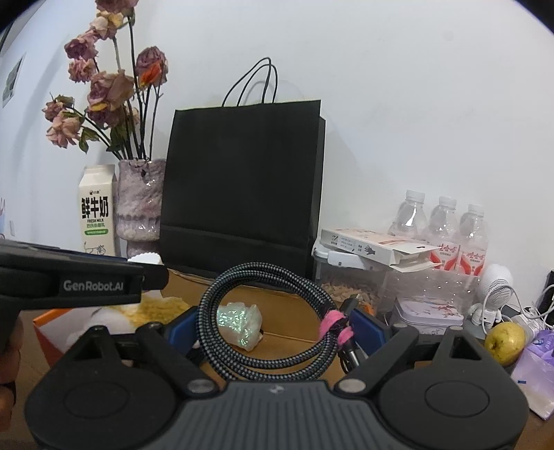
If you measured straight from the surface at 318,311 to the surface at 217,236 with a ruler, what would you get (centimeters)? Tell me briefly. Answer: A string stretched from the surface at 318,311 to the surface at 217,236 would measure 26.2cm.
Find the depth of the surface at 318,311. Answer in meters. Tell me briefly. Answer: The camera is separated from the surface at 318,311 by 0.149m.
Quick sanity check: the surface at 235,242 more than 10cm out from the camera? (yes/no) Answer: yes
